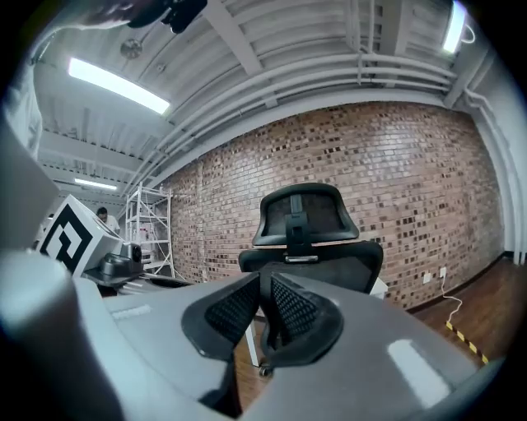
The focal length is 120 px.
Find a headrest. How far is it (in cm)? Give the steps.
Position in the image: (319, 202)
Edge pixels: (260, 216), (346, 211)
Size in pixels = sqrt((346 - 260)**2 + (216 - 211)**2) = 86 px
Real size ~ 29.0 cm
Depth = focal length * real size / size in pixels = 120 * 29.0 / 86 = 40.5 cm
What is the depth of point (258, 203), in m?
1.302
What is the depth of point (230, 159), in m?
1.530
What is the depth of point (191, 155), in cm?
190.4
